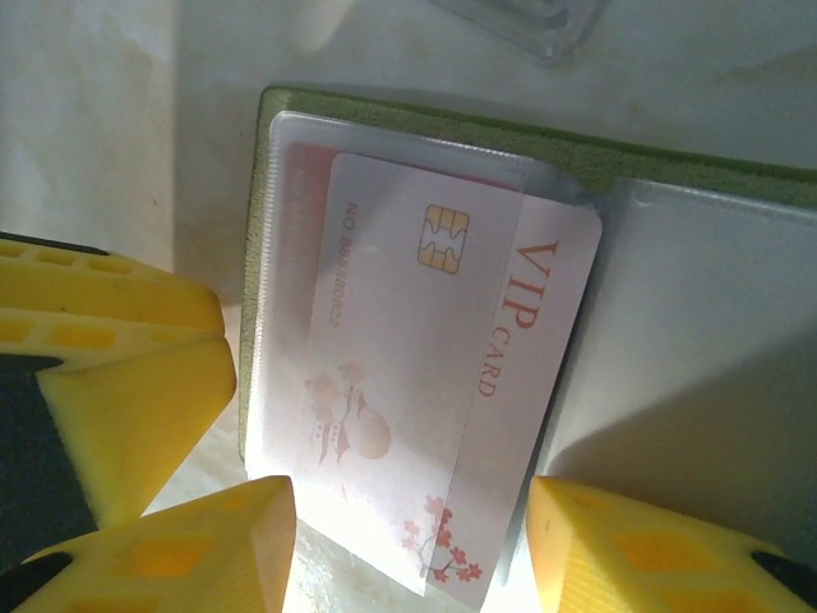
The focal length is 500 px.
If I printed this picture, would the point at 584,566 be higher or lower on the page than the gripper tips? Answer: The point at 584,566 is lower in the picture.
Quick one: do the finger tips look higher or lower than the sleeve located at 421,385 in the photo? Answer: The finger tips are lower in the photo.
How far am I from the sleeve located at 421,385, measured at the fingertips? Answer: About 22mm straight-line.
